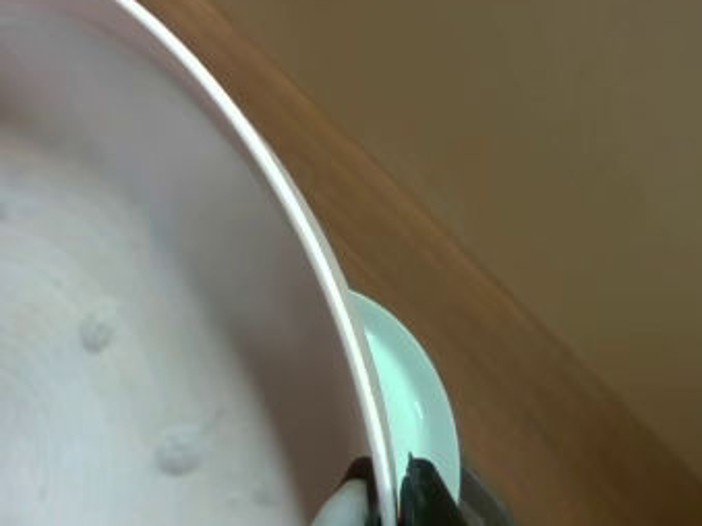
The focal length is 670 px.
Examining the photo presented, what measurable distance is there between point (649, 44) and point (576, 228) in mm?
164

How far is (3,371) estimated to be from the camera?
0.131 m

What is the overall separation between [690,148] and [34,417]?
456mm

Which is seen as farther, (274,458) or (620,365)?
(620,365)

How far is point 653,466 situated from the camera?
0.652 metres

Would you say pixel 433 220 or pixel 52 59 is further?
pixel 433 220

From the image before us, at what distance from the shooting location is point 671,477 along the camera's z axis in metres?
0.670

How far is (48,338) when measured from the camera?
12.6cm

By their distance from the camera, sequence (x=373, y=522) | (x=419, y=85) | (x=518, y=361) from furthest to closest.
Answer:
(x=518, y=361), (x=419, y=85), (x=373, y=522)

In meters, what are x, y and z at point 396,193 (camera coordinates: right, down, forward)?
(0.038, -0.057, 0.552)

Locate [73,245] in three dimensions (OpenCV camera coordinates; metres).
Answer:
(-0.049, -0.003, 0.122)

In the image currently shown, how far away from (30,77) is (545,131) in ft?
1.389

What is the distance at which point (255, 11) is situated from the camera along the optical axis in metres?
0.488

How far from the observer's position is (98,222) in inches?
4.69

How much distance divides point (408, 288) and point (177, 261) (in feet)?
1.332

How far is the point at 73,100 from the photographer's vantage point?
113 millimetres

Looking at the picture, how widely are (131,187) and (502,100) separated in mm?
406

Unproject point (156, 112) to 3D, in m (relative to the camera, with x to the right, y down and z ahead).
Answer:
(-0.030, -0.023, 0.105)

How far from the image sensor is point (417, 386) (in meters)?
0.438

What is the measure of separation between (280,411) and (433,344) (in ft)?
1.330

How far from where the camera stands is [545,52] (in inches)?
17.42

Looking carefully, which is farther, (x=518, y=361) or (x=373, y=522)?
(x=518, y=361)

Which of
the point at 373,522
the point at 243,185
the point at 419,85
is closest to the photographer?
the point at 373,522
